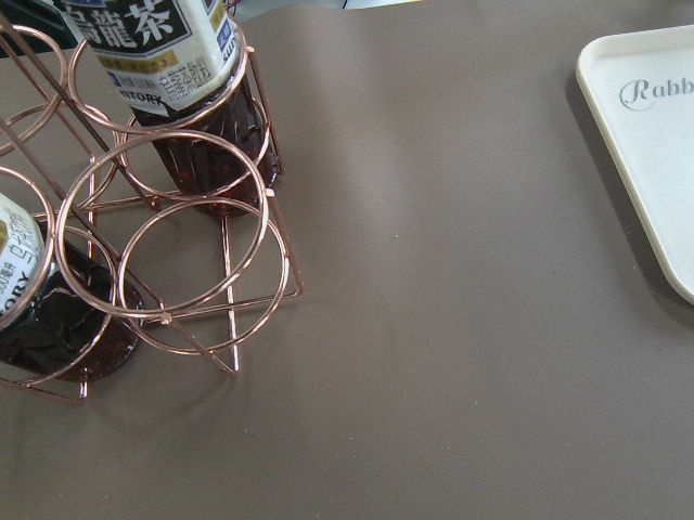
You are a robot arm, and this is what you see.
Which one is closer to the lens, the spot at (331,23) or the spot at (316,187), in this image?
spot at (316,187)
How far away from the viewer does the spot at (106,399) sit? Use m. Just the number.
0.291
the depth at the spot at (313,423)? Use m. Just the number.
0.283
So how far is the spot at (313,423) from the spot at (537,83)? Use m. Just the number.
0.292
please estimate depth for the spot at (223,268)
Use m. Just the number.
0.323
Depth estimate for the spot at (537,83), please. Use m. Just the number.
0.378
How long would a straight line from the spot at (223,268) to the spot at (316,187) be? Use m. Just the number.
0.083
